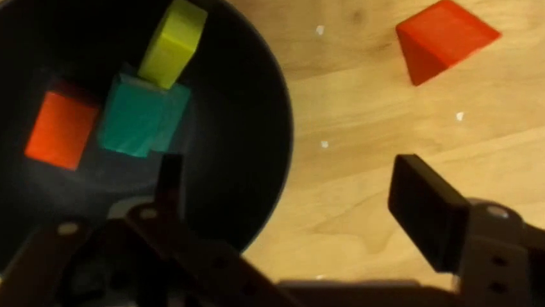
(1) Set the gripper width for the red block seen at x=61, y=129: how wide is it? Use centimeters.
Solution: Looks like 2.6 cm.
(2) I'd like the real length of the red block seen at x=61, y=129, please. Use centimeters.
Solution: I'd guess 4.0 cm.
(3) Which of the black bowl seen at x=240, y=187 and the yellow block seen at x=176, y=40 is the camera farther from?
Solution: The farther one is the black bowl.
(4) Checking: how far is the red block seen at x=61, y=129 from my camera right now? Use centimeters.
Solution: Its depth is about 23.7 cm.
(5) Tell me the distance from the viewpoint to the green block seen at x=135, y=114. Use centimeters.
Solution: About 22.0 cm.
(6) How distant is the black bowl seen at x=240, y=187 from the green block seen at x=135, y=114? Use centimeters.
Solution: My estimate is 8.3 cm.
